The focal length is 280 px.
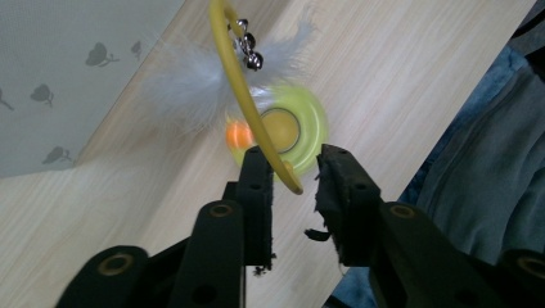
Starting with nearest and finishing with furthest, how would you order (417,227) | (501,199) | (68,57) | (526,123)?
(417,227)
(68,57)
(501,199)
(526,123)

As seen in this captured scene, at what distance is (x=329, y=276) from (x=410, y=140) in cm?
16.9

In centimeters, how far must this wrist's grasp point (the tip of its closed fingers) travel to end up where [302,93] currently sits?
13.2

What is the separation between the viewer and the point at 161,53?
27.1cm

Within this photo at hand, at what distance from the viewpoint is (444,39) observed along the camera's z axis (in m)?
0.288

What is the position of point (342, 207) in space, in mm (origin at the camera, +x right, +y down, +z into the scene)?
(21, 16, 83)

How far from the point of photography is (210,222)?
0.068m

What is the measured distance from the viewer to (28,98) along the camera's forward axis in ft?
0.548

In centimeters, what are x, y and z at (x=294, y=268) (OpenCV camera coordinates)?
(2.4, 12.2, 29.6)

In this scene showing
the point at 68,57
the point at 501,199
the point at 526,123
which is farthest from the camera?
the point at 526,123

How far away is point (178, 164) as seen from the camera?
0.279 meters

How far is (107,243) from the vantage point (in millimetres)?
280

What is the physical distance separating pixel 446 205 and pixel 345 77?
0.571ft

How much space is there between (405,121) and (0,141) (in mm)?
332

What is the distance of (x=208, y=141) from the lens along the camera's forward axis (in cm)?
28.0

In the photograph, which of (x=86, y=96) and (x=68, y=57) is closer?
(x=68, y=57)

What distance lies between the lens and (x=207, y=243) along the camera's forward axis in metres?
0.061

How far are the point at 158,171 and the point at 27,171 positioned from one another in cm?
10.0

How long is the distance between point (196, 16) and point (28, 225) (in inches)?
10.41

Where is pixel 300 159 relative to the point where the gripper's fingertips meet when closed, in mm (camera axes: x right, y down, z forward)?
(13, -3, 116)

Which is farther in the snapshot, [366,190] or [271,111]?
[271,111]

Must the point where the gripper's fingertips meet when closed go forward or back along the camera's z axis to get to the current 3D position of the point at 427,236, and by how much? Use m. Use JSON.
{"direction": "back", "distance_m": 0.052}

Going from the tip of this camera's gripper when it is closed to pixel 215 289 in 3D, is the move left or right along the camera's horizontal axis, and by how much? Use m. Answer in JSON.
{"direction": "left", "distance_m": 0.020}

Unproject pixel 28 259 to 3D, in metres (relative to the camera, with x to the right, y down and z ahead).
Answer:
(-0.243, 0.105, 0.276)

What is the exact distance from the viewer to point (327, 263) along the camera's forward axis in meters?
0.298

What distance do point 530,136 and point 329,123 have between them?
0.204 metres
